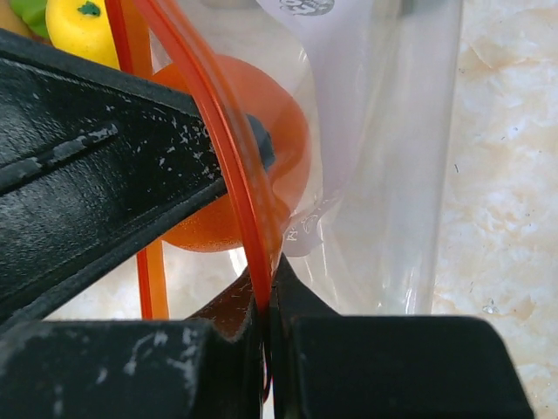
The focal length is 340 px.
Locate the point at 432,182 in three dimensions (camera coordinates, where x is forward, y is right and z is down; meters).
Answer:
(0.288, 0.130, -0.026)

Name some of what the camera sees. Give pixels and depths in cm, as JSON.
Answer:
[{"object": "yellow lemon", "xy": [78, 26], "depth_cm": 26.2}]

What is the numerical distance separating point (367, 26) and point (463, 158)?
142 millimetres

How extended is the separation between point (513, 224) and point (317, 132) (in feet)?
0.589

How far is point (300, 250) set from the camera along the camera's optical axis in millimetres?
306

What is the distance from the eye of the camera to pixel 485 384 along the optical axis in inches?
1.20

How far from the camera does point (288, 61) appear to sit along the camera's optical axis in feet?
1.003

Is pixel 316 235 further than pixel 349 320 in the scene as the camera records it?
Yes

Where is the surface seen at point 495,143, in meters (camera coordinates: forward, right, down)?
(0.280, 0.180, -0.057)

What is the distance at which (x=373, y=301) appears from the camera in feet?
0.972

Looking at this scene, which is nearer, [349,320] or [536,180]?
[349,320]

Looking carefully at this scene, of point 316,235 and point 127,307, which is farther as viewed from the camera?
point 127,307

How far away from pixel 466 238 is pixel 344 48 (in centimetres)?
19.4

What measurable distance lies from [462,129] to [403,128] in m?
0.048

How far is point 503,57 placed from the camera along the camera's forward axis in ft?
0.922

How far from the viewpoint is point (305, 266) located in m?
0.306

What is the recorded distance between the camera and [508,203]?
27.8 cm

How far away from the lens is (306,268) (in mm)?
307
